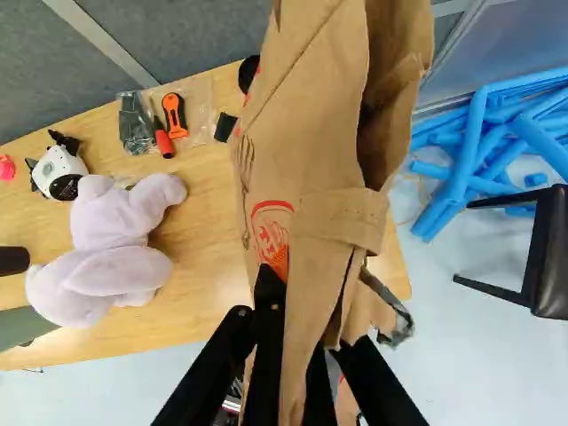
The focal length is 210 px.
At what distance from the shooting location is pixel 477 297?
1044mm

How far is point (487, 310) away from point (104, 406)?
2.201 metres

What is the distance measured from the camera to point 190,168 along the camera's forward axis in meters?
0.483

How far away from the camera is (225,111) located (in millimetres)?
483

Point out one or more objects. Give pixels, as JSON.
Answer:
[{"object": "bag", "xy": [329, 151]}]

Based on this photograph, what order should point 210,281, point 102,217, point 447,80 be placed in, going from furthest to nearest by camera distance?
point 447,80 > point 210,281 > point 102,217

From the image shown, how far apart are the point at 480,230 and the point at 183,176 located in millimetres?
1343

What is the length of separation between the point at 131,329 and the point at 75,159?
0.412 meters

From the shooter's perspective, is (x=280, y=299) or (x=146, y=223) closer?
(x=280, y=299)

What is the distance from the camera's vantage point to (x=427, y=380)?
1046mm

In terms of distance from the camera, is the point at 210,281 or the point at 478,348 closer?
the point at 210,281

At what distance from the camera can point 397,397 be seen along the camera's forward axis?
0.270 ft

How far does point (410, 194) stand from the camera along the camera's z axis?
111.0 centimetres

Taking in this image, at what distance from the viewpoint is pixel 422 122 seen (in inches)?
40.83

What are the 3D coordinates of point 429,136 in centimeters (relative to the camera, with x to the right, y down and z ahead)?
(65.1, -40.6, 99.6)

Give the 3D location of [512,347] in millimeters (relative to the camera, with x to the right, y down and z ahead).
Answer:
(1093, 623, 1014)

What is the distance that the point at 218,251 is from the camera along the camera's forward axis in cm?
46.6

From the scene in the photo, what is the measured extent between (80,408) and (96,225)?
5.654 feet
